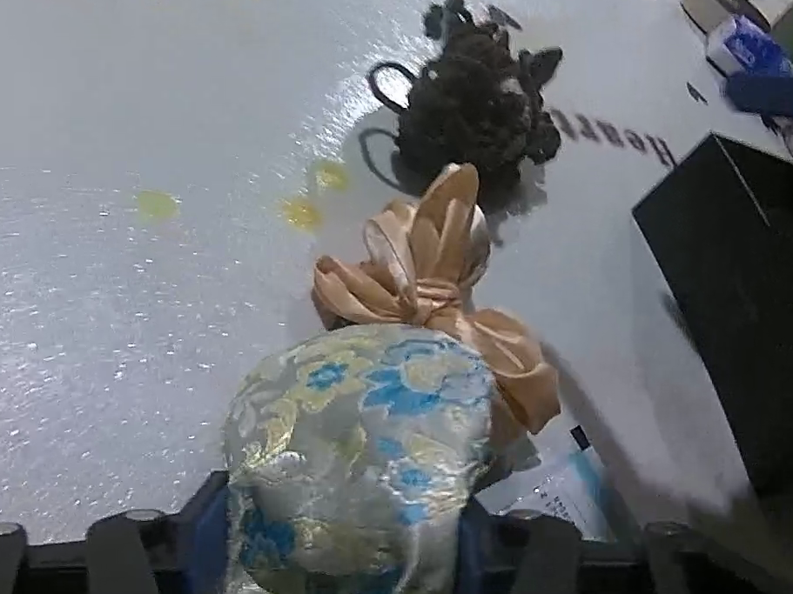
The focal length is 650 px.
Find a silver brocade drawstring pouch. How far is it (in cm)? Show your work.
Position in the image: (358, 437)
Edge pixels: (230, 491), (470, 494)
Size in the image = √((470 − 230)² + (494 − 491)²) = 240 px
Real size ≈ 4.9 cm
Depth = focal length × real size ÷ size in the image = 650 × 4.9 ÷ 240 = 13.3 cm
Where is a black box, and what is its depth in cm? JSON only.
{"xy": [725, 225], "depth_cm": 28.0}
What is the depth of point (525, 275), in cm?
27.0
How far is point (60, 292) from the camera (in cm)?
18.5
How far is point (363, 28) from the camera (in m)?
0.319
